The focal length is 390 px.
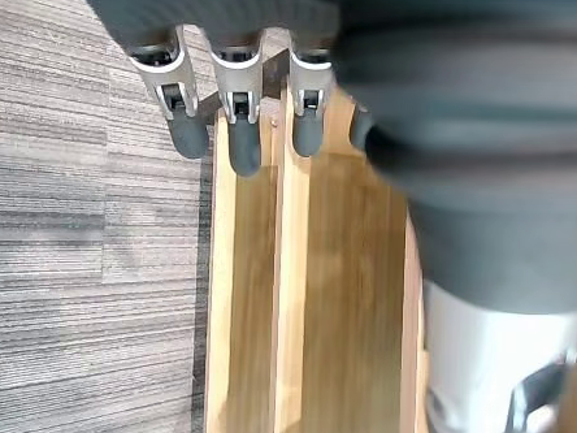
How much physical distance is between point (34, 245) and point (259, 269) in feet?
0.94

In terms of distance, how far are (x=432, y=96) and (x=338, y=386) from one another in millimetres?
398

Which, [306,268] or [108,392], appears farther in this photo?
[108,392]

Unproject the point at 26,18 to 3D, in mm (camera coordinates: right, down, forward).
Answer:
(-324, -245, 477)

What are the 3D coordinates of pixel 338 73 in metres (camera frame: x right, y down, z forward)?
(0.008, -0.022, 0.060)

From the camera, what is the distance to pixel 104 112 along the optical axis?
52.8 cm

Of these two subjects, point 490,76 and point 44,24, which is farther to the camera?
point 44,24

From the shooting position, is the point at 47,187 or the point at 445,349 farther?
the point at 47,187

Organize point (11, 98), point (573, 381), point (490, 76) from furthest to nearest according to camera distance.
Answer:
point (11, 98), point (573, 381), point (490, 76)

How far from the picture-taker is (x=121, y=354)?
54.9 centimetres

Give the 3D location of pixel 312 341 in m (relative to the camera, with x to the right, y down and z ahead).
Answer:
(0.024, 0.122, 0.383)

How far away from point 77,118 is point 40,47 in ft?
0.31

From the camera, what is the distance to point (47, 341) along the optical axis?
498mm

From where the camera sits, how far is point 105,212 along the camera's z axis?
0.53 m

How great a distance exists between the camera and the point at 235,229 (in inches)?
20.89

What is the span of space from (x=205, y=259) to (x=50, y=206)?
9.02 inches

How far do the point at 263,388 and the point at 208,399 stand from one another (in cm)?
7.6

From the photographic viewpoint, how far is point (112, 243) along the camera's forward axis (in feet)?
1.77

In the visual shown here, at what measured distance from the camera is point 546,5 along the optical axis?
42 mm

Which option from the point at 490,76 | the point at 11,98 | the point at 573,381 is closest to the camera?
the point at 490,76

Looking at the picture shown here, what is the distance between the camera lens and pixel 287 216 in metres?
0.36

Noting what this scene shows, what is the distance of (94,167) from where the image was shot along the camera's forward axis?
0.52 metres

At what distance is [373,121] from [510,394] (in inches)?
1.79
